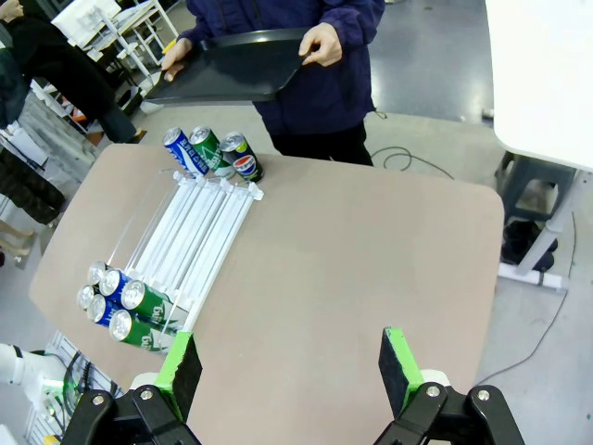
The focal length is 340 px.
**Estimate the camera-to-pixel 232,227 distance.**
67.0 cm

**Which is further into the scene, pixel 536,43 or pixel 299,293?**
Pixel 536,43

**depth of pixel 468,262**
50.2 cm

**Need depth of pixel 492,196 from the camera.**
54.1 cm

